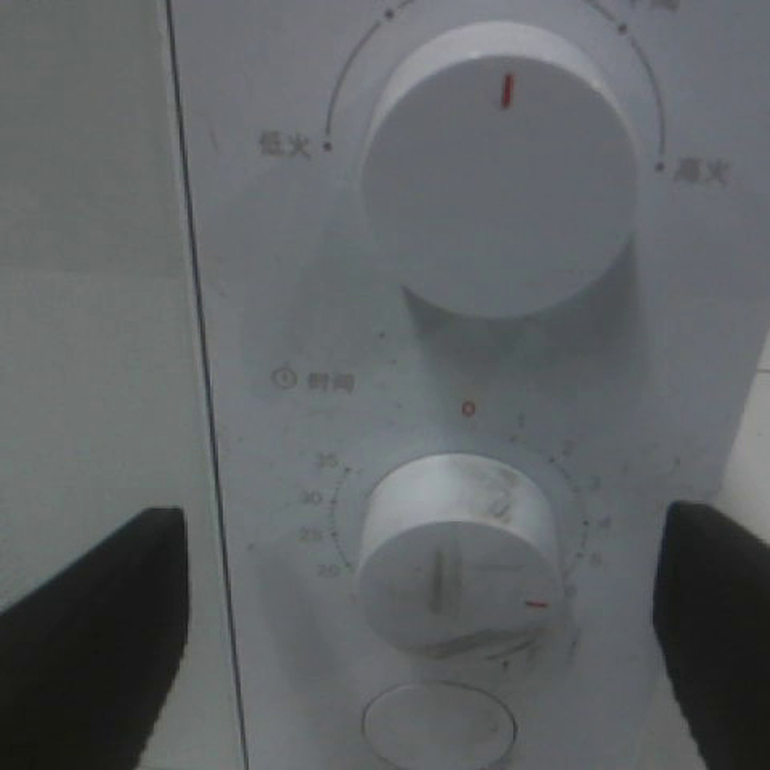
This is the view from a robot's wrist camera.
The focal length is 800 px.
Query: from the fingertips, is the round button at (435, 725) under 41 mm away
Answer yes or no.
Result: No.
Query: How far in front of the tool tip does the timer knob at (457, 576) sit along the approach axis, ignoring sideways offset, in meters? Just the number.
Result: 0.015
